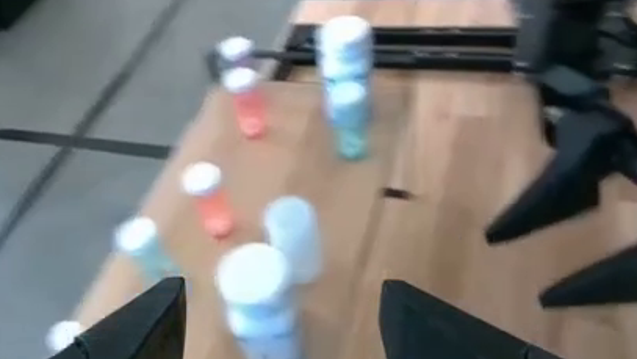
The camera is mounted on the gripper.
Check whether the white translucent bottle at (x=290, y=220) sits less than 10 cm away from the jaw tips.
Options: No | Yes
No
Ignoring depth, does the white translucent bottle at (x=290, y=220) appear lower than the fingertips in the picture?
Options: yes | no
no
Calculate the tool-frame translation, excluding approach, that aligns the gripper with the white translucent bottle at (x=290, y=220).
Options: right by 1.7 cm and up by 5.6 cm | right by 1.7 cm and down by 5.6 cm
right by 1.7 cm and down by 5.6 cm
